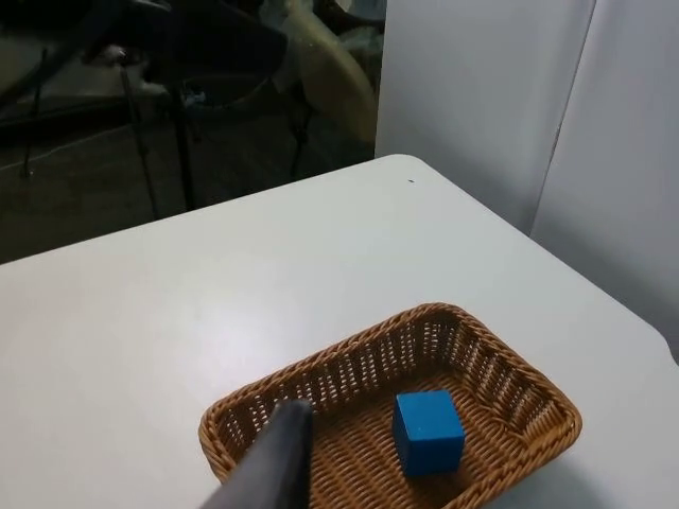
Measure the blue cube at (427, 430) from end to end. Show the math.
Physical size: about 7.0 cm
Edges: (424, 391), (432, 473)
Apparent size = sqrt((432 - 424)^2 + (473 - 391)^2) = 82 px
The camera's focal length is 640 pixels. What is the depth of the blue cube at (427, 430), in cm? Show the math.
Depth = focal length * physical size / apparent size = 640 * 7.0 / 82 = 54.6 cm
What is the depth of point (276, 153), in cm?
268.9
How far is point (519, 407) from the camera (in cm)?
61.7
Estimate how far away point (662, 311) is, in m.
0.805
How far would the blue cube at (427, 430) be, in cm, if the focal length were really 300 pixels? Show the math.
Depth = focal length * physical size / apparent size = 300 * 7.0 / 82 = 25.6 cm
